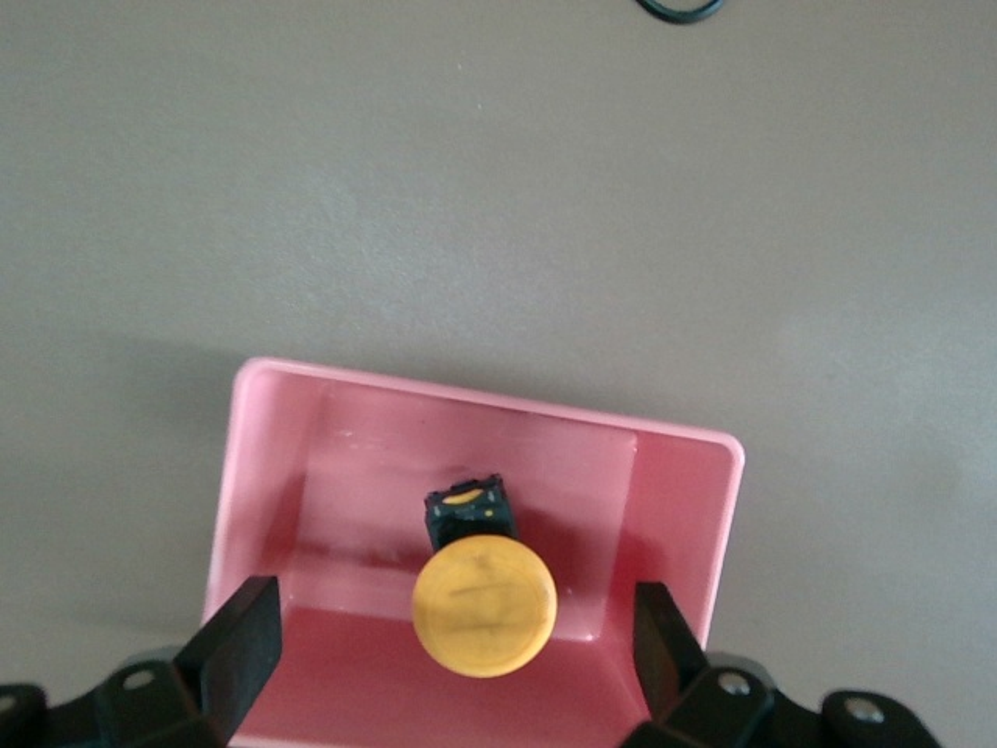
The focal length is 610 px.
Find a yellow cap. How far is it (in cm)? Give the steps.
Pixel: (486, 592)
Edge pixels: (413, 606), (555, 606)
Apparent span = 555 − 413 = 142 px
Physical span ≈ 3.8 cm
Distance from the camera = focal length × physical span / apparent span = 610 × 3.8 / 142 = 16.3 cm
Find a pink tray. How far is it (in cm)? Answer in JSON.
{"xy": [620, 499], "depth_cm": 24.6}
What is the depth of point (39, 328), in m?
0.219
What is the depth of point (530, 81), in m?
0.231
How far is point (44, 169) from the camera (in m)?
0.216
